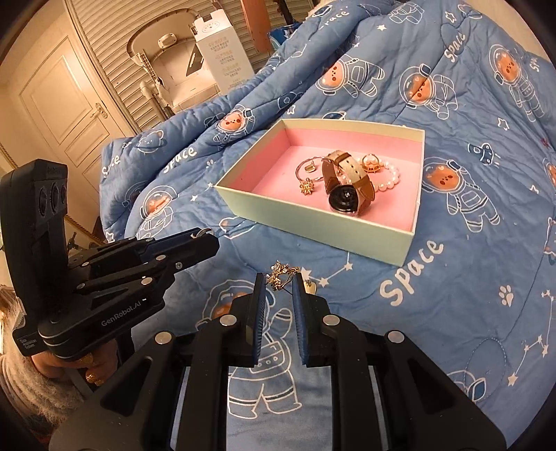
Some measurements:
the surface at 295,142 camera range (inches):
12
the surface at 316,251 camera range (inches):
8
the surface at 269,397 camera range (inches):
5
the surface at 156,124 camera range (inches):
46
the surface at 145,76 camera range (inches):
36
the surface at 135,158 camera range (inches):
12
